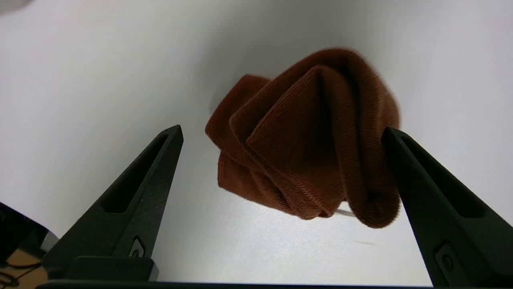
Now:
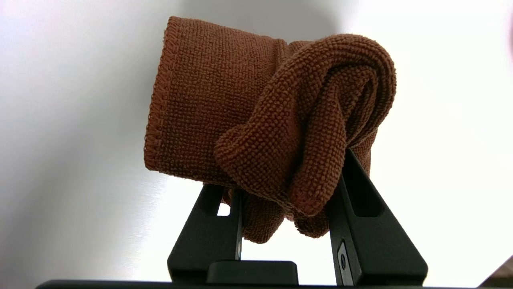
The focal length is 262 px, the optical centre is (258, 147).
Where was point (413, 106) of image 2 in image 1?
[457, 123]
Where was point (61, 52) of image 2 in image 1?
[143, 106]
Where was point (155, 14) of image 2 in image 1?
[205, 70]
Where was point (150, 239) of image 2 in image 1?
[209, 245]
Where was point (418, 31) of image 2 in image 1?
[456, 48]
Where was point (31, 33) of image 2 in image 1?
[125, 95]
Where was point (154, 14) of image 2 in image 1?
[204, 70]
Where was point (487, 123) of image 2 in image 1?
out of view
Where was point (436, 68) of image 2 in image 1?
[483, 83]
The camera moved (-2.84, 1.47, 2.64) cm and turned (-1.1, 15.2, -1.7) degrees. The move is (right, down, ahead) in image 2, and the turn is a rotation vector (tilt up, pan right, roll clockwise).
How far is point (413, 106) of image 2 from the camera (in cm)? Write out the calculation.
In image 1: (457, 123)
Lens distortion: small
Corrected for the turn = (457, 123) rotated by (1.1, -15.2, 1.7) degrees = (365, 126)
Disparity in x = 365 - 413 = -48 px
Pixels from centre = 365 - 258 = 107 px
Depth = (focal length * move right - pixels from centre * move ahead) / disparity = (262 * (-2.84) - 107 * 2.64) / (-48) = (-744.08 - 282.48) / (-48) = -1026.56 / (-48) = 21.4 cm
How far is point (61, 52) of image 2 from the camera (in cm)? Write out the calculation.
In image 1: (143, 106)
Lens distortion: small
Corrected for the turn = (143, 106) rotated by (1.1, -15.2, 1.7) degrees = (48, 88)
Disparity in y = 88 - 52 = 36 px
Pixels from centre = 88 - 147 = -59 px
Depth = (focal length * move down - pixels from centre * move ahead) / disparity = (262 * 1.47 - (-59) * 2.64) / 36 = (385.14 - (-155.76)) / 36 = 540.9 / 36 = 15.0 cm
